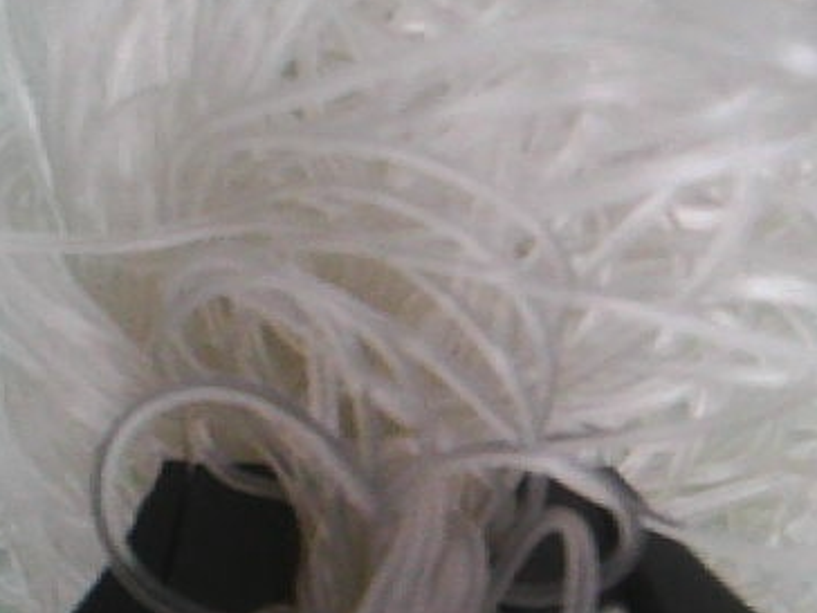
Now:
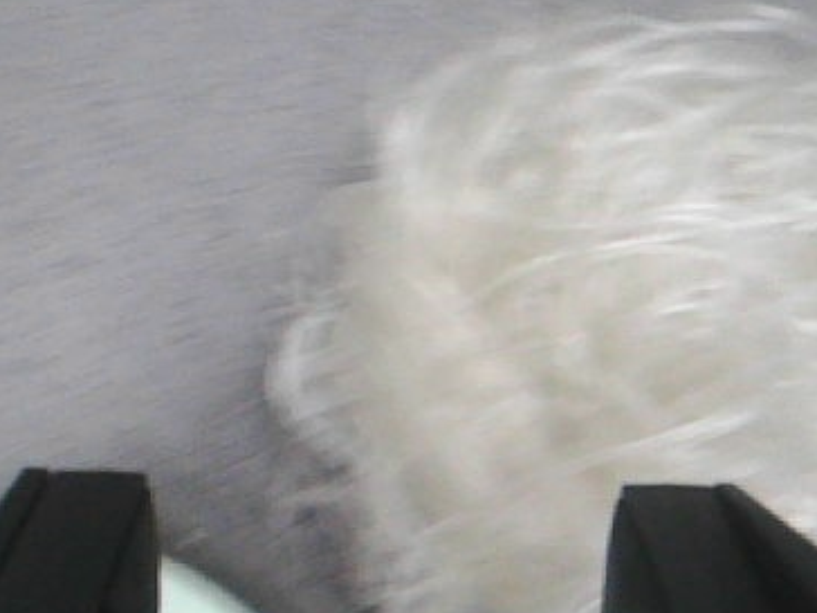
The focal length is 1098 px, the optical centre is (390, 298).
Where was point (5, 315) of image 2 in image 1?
out of view
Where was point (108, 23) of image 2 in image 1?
out of view
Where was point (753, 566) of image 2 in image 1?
on the gripper
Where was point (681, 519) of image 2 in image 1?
on the gripper
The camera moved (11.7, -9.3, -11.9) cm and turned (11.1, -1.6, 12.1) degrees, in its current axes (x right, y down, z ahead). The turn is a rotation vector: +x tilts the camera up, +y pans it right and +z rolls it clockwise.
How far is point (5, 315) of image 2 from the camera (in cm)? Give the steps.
Same point in image 1: out of view, so can't triangulate
Depth by eye ≈ 32.5 cm
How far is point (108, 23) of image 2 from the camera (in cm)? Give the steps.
Same point in image 1: out of view, so can't triangulate
Depth by eye ≈ 36.7 cm
